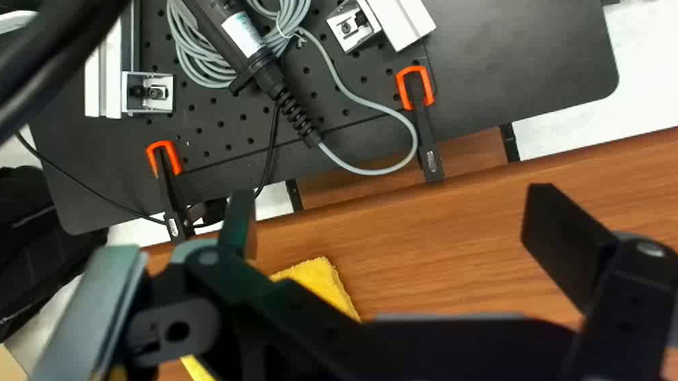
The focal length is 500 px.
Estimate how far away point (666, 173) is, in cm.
41.9
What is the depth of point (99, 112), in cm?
50.5
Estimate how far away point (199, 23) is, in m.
0.463
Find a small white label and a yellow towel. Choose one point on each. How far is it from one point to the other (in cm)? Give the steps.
Small white label: pixel (238, 26), depth: about 45.3 cm
Yellow towel: pixel (316, 276), depth: about 46.3 cm
Difference across the image: about 24.1 cm
Depth difference = 46.3 - 45.3 = 1.0 cm
Total distance = sqrt(difference across the image^2 + depth difference^2) = sqrt(24.1^2 + 1.0^2) = 24.1 cm
